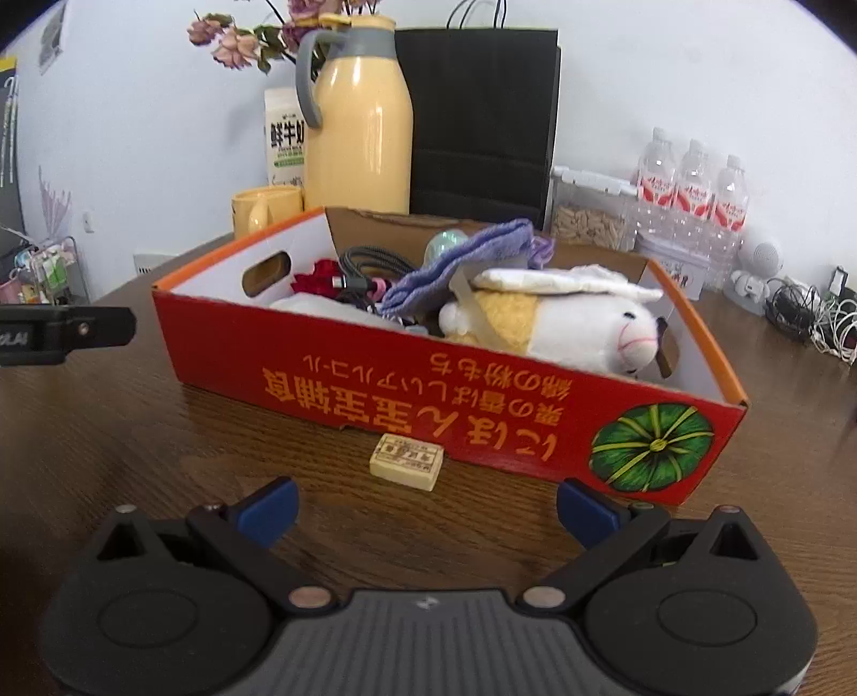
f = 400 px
> To shift the view from the cream-coloured block located at (406, 462) toward the white plush toy, should the camera pan right or left?
right
> In standard pixel coordinates, does the white plush toy have a smaller x-coordinate than the cream-coloured block located at (406, 462)?
no
